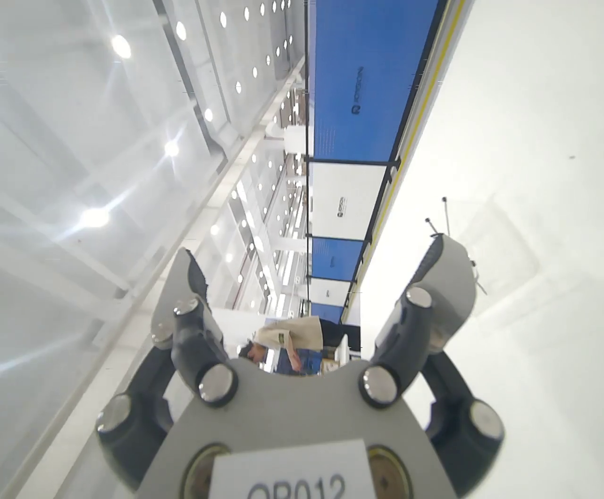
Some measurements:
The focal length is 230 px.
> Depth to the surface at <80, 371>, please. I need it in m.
3.54 meters
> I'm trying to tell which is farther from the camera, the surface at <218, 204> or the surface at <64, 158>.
The surface at <218, 204>
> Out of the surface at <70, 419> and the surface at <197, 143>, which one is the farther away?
The surface at <197, 143>
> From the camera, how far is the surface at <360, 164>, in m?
2.53 meters
